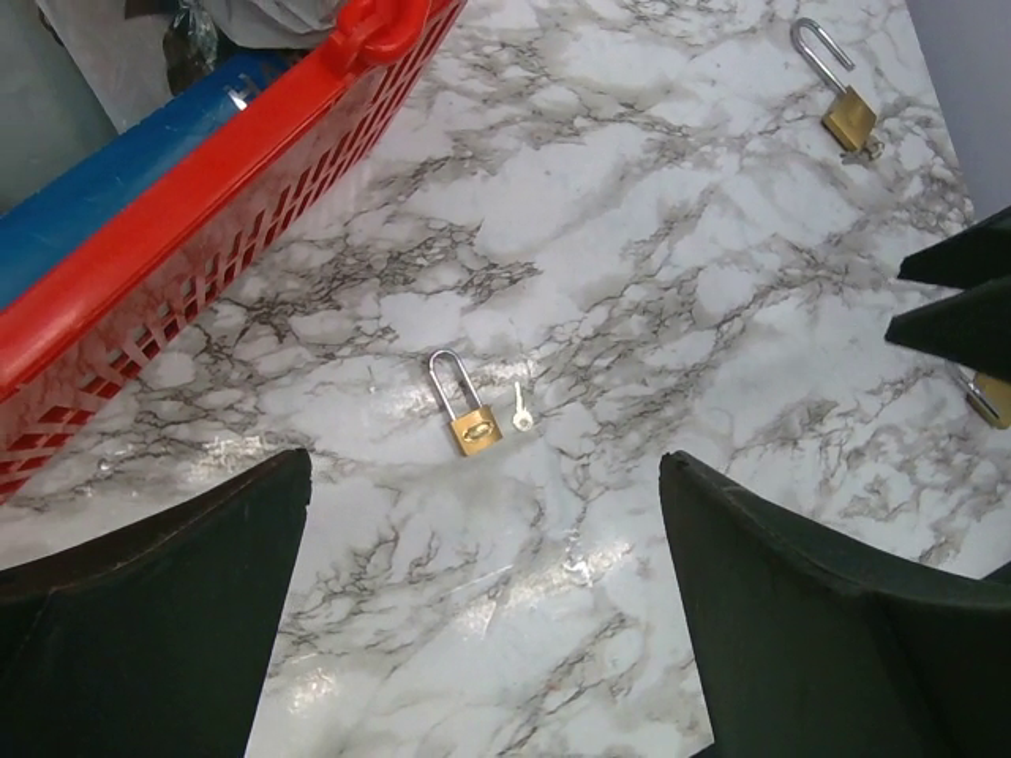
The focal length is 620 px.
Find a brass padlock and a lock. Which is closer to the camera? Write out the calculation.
Brass padlock: at (476, 430), depth ≈ 41.8 cm
Lock: at (850, 119), depth ≈ 60.9 cm
Compare the depths: 41.8 < 60.9
Closer to the camera: brass padlock
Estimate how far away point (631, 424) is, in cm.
47.6
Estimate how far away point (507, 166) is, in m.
0.470
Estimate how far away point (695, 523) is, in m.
0.121
